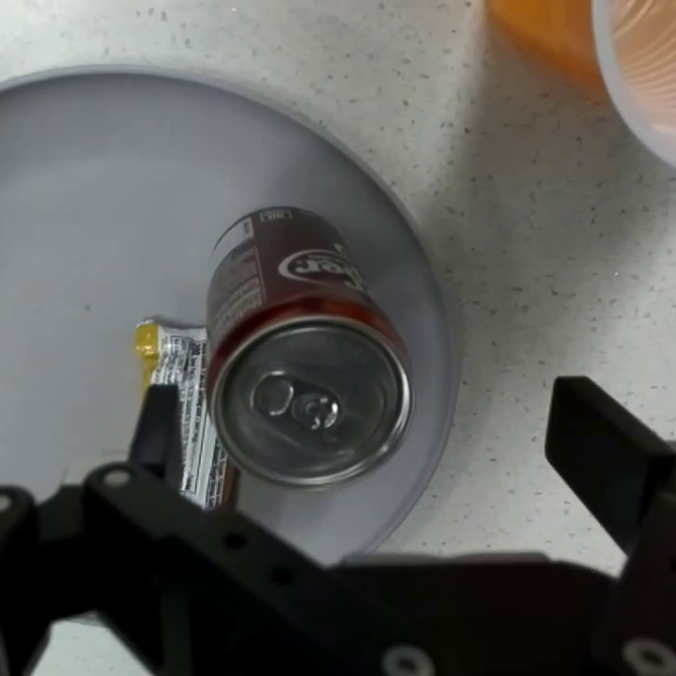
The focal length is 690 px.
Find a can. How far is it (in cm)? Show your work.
Location: (311, 395)
Opposite edges: (210, 352), (401, 341)
Span in pixels = sqrt((401 - 210)^2 + (352 - 341)^2) = 191 px
True span ≈ 5.0 cm
Distance from the camera = focal length * true span / span in pixels = 690 * 5.0 / 191 = 18.1 cm
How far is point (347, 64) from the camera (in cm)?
24.3
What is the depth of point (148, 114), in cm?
24.2
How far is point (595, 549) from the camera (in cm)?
34.5
